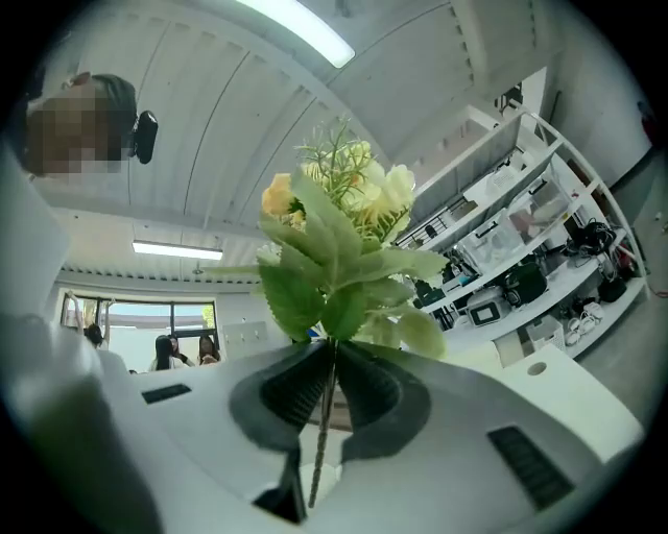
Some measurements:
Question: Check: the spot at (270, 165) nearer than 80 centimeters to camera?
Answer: no

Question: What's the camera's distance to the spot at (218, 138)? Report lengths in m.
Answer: 1.008 meters

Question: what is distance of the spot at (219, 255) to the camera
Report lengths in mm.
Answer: 1827 millimeters

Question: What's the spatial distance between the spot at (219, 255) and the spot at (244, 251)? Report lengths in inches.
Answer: 30.3 inches

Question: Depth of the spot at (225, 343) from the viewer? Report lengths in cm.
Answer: 226.2 centimeters

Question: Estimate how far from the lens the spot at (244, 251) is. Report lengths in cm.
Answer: 258.7 centimeters

